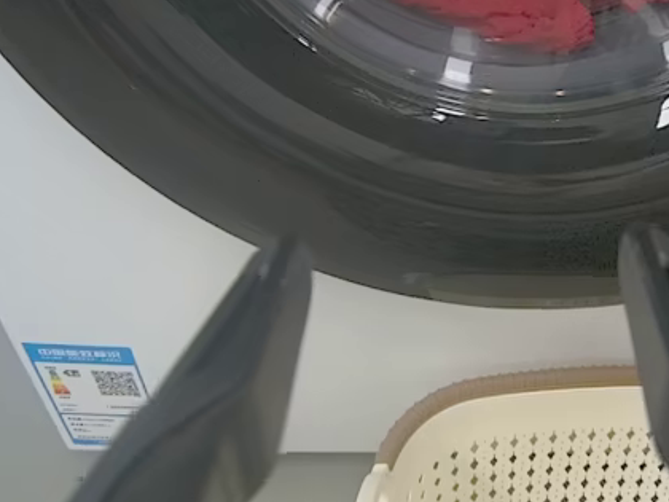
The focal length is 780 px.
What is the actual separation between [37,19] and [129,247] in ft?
0.497

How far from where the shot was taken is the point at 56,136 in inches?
15.22

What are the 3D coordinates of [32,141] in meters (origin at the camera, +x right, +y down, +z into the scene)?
(-0.139, -0.052, 0.391)

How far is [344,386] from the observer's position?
0.504m

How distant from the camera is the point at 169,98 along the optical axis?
32.9cm

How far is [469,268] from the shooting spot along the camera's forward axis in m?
0.363

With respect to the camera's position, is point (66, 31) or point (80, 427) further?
point (80, 427)

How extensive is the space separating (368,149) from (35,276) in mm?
214

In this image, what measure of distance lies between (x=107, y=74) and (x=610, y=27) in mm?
227

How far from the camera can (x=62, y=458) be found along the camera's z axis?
58.9cm

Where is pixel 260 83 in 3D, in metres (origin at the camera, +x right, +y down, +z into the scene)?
(-0.031, -0.069, 0.330)

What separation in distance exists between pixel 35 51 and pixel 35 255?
15.5 cm

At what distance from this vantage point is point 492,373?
478 mm

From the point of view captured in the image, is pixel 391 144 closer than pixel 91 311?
Yes

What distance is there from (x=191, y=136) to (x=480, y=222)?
0.128 m

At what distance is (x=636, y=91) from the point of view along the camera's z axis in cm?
33.7

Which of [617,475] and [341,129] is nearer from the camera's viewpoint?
[341,129]

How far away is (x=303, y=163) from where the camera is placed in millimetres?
344

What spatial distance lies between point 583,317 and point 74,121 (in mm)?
280

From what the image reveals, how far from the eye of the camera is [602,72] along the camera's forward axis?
1.129 ft

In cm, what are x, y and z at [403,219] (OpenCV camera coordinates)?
(3.1, -1.3, 35.3)
